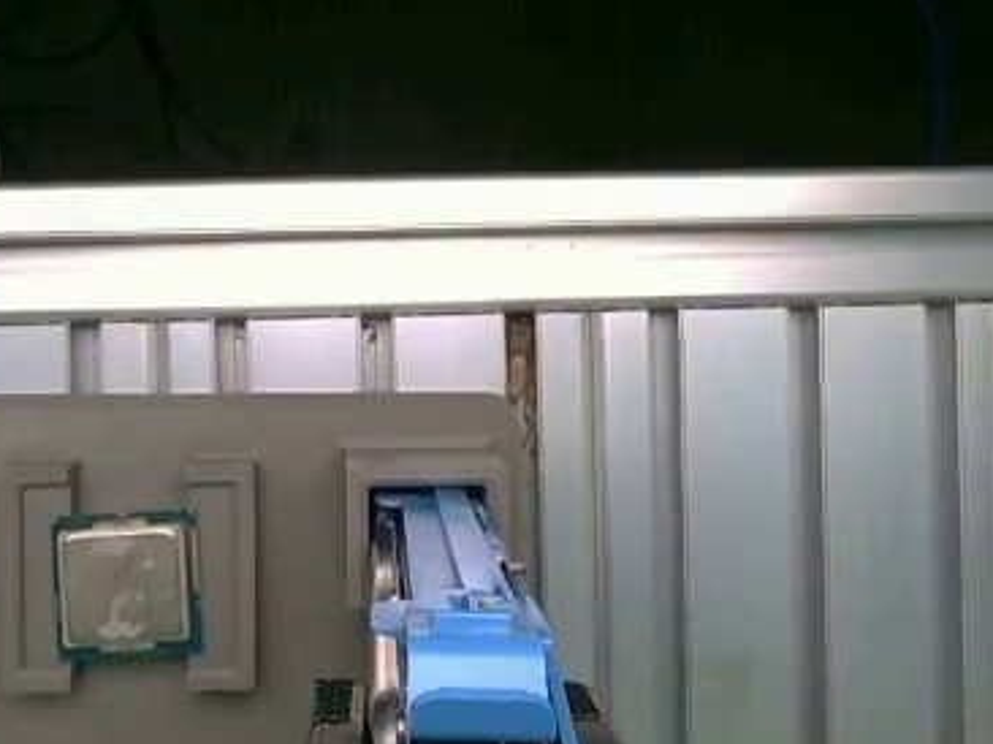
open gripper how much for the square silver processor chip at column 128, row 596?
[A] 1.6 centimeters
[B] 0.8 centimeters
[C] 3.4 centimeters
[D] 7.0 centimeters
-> C
